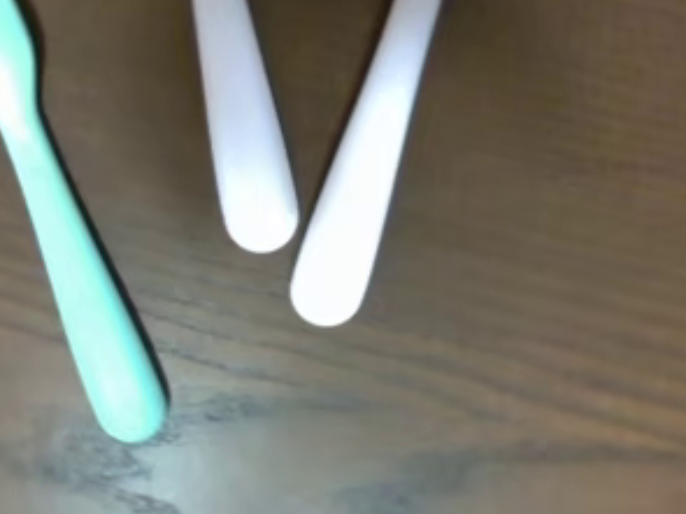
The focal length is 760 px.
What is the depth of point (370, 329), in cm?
23.4
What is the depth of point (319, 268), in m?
0.225
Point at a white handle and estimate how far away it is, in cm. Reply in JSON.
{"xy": [252, 163], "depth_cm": 21.7}
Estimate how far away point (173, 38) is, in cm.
22.0
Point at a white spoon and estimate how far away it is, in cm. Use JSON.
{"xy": [319, 275], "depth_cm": 22.5}
